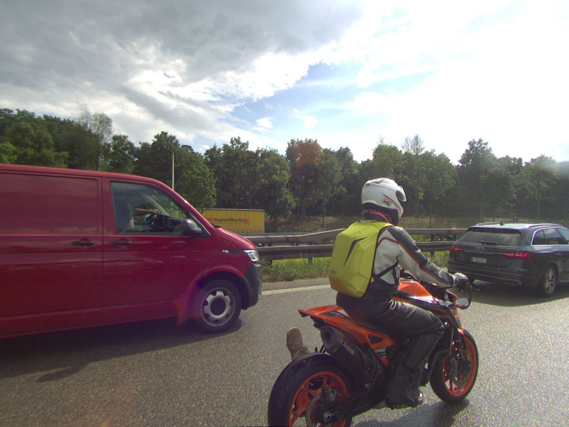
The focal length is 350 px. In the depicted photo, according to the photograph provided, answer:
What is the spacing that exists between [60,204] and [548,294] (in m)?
8.48

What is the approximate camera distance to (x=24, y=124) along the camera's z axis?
4444 cm

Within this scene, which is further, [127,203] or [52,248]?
[127,203]

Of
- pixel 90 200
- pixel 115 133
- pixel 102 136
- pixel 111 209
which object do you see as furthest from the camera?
pixel 115 133

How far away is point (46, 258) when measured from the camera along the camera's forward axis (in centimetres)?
333

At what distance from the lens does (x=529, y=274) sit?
22.4 feet

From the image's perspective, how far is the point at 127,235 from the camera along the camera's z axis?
378 cm

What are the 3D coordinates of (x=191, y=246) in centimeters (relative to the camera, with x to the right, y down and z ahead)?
(-113, 38, 415)

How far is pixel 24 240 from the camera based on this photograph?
325 cm

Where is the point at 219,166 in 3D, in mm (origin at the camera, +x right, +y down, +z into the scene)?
(-11611, -8083, 62001)

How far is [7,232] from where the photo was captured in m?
3.21

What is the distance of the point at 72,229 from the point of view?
350 cm

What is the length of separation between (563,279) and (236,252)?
8.77m

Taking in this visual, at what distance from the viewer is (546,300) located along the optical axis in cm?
673

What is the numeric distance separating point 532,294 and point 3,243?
8537 millimetres

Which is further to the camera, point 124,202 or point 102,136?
point 102,136

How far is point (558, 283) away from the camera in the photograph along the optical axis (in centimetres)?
851

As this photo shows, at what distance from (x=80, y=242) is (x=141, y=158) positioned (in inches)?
2369

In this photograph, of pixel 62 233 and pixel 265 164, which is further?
pixel 265 164

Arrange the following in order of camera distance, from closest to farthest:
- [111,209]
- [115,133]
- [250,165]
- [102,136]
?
1. [111,209]
2. [102,136]
3. [115,133]
4. [250,165]

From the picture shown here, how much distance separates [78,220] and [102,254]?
42 cm

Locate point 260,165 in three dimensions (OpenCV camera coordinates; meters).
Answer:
(-4.11, -7.79, 59.50)

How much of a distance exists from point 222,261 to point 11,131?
54.0 m
